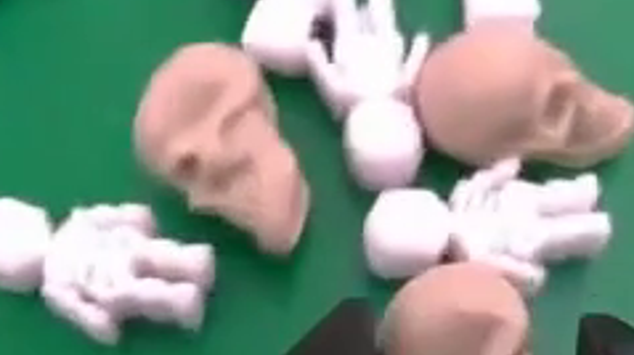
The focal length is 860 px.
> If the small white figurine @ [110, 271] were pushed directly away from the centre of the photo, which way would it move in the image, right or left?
Left
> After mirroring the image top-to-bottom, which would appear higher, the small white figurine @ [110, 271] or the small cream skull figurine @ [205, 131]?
The small white figurine
